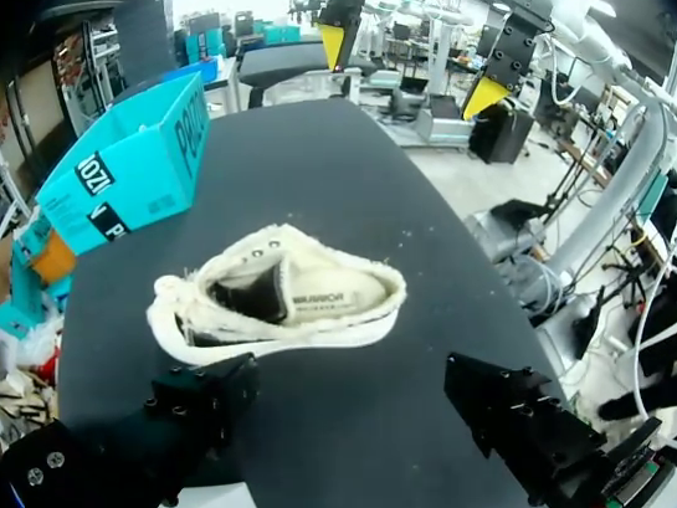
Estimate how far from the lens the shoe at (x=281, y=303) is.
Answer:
It's about 19.6 centimeters away.
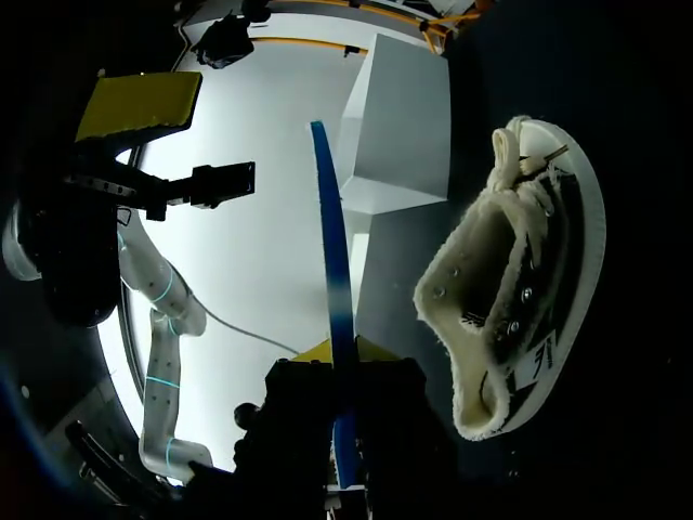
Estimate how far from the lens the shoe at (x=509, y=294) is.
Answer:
It's about 8.4 centimeters away.
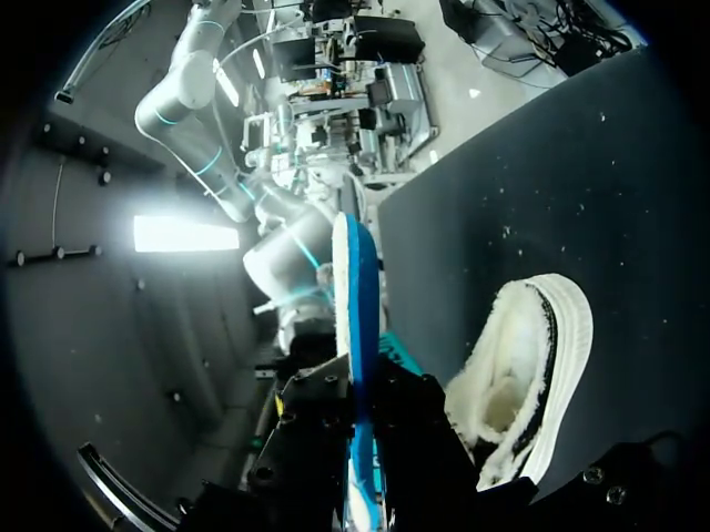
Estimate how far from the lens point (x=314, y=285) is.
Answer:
It's about 37.5 centimeters away.
